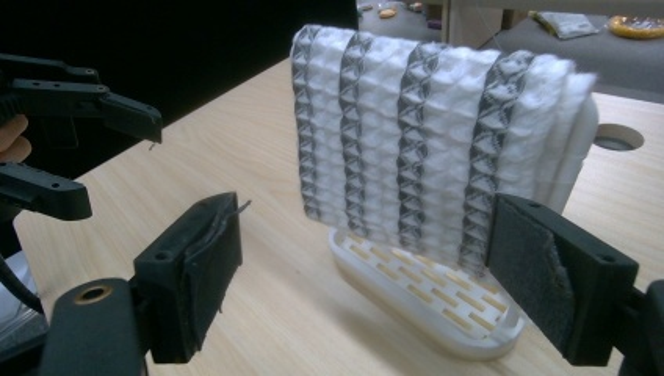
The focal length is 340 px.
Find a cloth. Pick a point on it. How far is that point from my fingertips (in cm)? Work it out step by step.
Where the fingertips would meet: at (358, 207), depth ~ 11.2 cm
Cloth: at (434, 121), depth ~ 14.4 cm
Forward = object depth - fingertip depth = 14.4 - 11.2 = 3.2 cm
Right of the fingertips ~ 3.5 cm
Down from the fingertips ~ -3.5 cm
Distance = sqrt(forward**2 + right**2 + down**2) = sqrt(3.2**2 + 3.5**2 + (-3.5)**2) = 5.9 cm
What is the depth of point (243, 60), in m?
1.284
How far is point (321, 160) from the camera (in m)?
0.204
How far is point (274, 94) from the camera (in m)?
0.568
